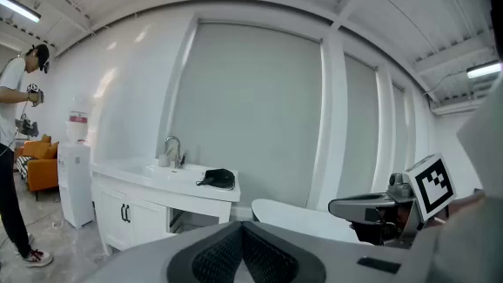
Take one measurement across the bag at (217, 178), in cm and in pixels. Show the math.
True size ≈ 19.0 cm
Endpoints: (204, 178), (234, 178)
Size in the image = 234 − 204 = 30 px
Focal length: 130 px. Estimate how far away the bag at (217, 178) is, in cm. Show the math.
Depth = focal length × true size / size in the image = 130 × 19.0 / 30 = 82.3 cm
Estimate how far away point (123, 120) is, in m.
1.068
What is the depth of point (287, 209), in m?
1.071
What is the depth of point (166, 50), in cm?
106.2
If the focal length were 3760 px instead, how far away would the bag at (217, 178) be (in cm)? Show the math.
Depth = focal length × true size / size in the image = 3760 × 19.0 / 30 = 2381.3 cm
